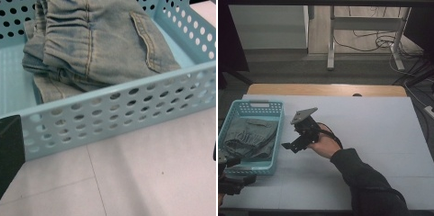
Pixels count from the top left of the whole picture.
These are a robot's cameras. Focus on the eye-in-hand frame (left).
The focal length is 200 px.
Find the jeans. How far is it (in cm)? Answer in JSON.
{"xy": [103, 41], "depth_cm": 20.0}
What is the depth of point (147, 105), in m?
0.17
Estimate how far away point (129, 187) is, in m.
0.17
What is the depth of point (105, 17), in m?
0.23
